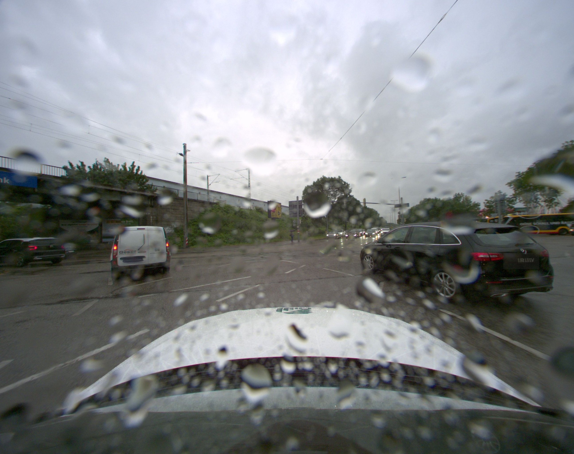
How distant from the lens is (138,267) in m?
7.06

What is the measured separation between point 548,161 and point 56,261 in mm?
64858

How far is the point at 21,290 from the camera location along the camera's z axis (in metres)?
6.35

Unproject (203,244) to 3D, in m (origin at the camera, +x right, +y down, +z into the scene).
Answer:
(-10.20, 2.16, 24.98)

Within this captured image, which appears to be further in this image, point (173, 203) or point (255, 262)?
point (173, 203)

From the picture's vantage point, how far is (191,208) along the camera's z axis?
2992 cm

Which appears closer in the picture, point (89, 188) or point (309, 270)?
point (309, 270)

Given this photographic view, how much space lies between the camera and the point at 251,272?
7.54 meters

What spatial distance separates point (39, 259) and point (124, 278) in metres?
10.2

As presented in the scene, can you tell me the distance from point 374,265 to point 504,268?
3250 mm

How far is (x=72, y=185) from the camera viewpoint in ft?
62.5

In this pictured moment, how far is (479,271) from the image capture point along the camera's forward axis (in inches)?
138

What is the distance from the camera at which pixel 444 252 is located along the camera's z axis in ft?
13.4

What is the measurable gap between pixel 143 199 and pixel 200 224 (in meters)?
6.76

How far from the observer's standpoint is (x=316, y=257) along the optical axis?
10167 millimetres

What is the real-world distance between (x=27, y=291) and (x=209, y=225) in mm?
22072

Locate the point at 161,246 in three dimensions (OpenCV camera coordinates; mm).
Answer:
(-4540, 719, 7558)

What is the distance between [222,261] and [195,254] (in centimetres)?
693

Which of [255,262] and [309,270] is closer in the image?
[309,270]

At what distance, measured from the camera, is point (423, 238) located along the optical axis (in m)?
5.15

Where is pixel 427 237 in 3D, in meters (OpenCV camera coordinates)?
(3.26, 0.28, 5.11)

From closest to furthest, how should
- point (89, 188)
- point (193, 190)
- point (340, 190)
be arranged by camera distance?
point (89, 188)
point (340, 190)
point (193, 190)

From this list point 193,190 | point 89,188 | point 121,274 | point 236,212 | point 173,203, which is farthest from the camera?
point 193,190
